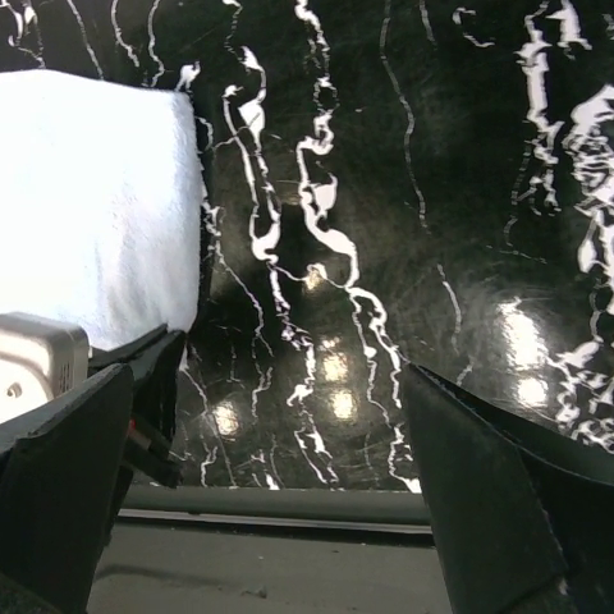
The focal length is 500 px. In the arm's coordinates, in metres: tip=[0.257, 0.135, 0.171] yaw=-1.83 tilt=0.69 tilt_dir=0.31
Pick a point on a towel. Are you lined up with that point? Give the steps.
Towel: at (40, 192)
Going straight down, the gripper lands at: (382, 268)
Gap right in the picture ~ -0.240 m
Gap up in the picture ~ 0.040 m
Picture right, in the arm's axes = (cos(yaw), sin(yaw)) = (cos(-1.83), sin(-1.83)) = (-0.256, -0.967)
Picture up, in the arm's axes = (-sin(yaw), cos(yaw)) = (0.967, -0.256)
Move = gap right * picture right + gap up * picture up = -0.240 * (-0.256, -0.967) + 0.040 * (0.967, -0.256) = (0.100, 0.222) m
Goal = tip + move = (0.257, 0.135) + (0.100, 0.222) = (0.357, 0.357) m
Length of the move = sqrt(0.100**2 + 0.222**2) = 0.243 m
Lined up (within 0.02 m)? 0.243 >= 0.02, so no
